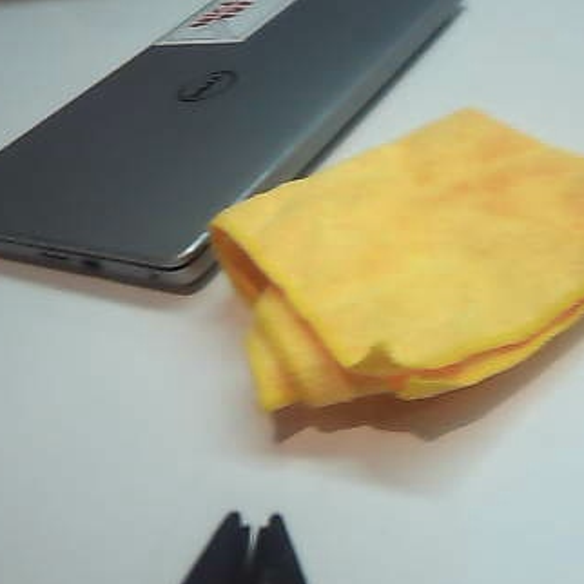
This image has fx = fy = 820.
How far should the hand move laterally to line up with the yellow rag at (408,271), in cm? Round it. Digits only. Positive means right.
+3
Still short of the yellow rag at (408,271) after the jaws advance 30 cm straight ahead? (Y/N)
N
